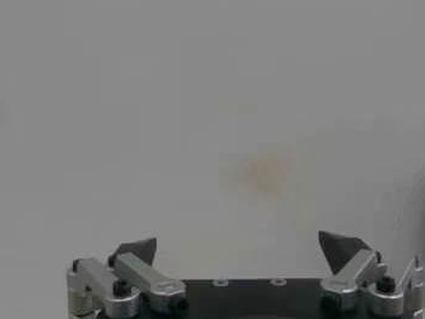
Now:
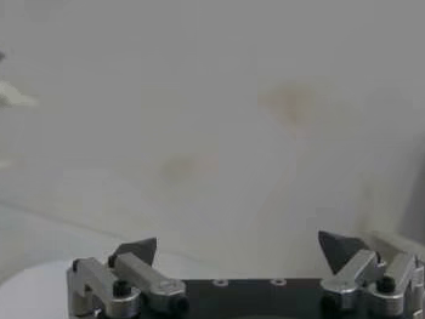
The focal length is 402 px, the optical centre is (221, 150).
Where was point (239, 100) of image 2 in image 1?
[199, 180]
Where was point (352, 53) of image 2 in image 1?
[316, 106]
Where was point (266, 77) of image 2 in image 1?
[224, 150]
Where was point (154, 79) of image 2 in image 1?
[101, 175]
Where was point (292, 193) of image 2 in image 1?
[277, 273]
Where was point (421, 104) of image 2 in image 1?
[407, 146]
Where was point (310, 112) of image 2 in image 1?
[281, 178]
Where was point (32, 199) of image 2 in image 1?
out of view
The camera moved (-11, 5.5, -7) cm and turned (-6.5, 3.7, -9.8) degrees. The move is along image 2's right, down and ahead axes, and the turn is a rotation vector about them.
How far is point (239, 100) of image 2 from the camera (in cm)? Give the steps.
Same point in image 1: (199, 180)
Lens distortion: small
With the camera's turn undone = (199, 180) rotated by (6.5, -3.7, 9.8) degrees = (172, 128)
Disparity in x = 172 - 239 = -67 px
Pixels from centre = 172 - 221 = -49 px
Depth = (focal length × move right - pixels from centre × move ahead) / disparity = (402 × (-11) - (-49) × (-7)) / (-67) = (-4422 - 343) / (-67) = -4765 / (-67) = 71.1 cm
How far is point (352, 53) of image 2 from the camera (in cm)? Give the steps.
Same point in image 1: (316, 106)
Lens distortion: small
With the camera's turn undone = (316, 106) rotated by (6.5, -3.7, 9.8) degrees = (300, 75)
Disparity in x = 300 - 352 = -52 px
Pixels from centre = 300 - 221 = 79 px
Depth = (focal length × move right - pixels from centre × move ahead) / disparity = (402 × (-11) - 79 × (-7)) / (-52) = (-4422 - (-553)) / (-52) = -3869 / (-52) = 74.4 cm
